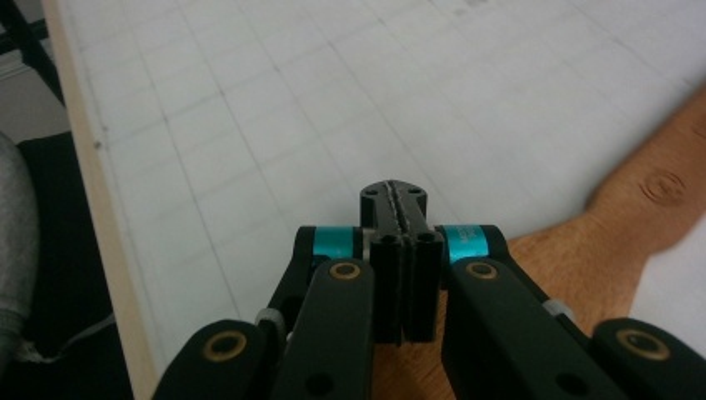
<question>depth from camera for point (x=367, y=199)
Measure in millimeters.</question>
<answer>90mm</answer>
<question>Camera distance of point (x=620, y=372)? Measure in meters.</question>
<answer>0.045m</answer>
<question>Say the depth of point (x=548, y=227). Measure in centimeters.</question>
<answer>10.8cm</answer>
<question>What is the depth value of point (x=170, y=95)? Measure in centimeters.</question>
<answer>14.3cm</answer>
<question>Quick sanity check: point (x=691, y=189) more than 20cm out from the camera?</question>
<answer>no</answer>
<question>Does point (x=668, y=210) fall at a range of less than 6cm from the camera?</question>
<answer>no</answer>
